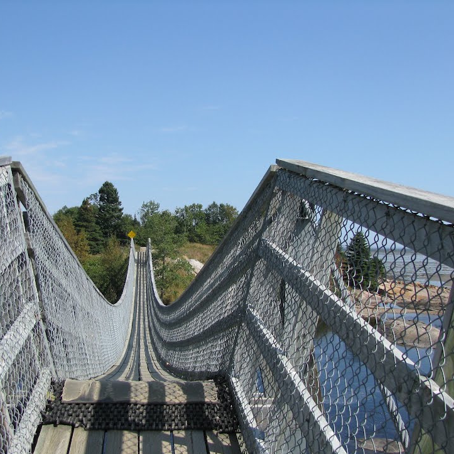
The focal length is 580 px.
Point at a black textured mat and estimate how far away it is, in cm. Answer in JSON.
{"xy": [144, 412], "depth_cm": 301.7}
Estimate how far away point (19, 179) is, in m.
2.678
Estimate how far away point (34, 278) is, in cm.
288.6
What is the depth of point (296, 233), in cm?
260.4
